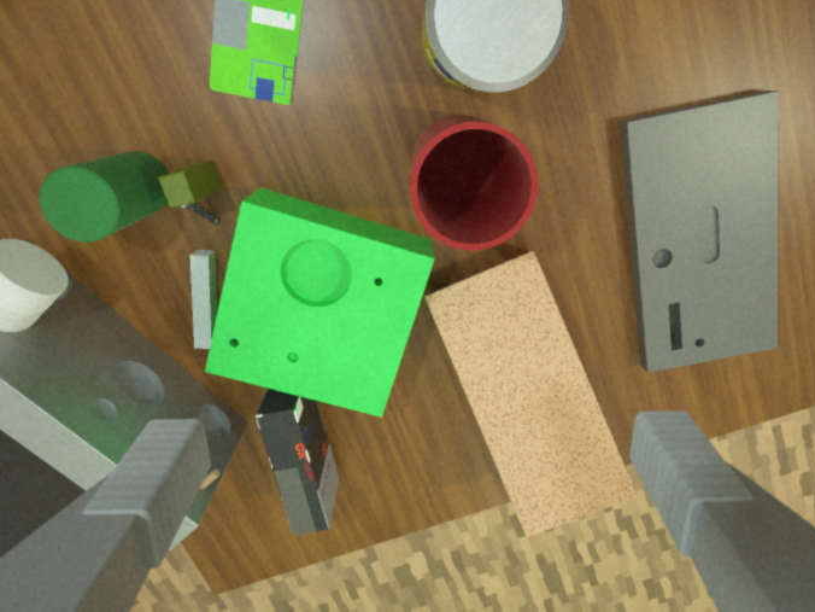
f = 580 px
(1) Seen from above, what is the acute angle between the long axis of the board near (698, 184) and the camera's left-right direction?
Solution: ~78°.
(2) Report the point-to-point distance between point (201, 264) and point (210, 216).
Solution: ~3.4 centimeters.
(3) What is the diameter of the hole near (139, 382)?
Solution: ~3.7 centimeters.
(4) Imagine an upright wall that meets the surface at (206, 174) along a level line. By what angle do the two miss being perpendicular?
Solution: ~90°.
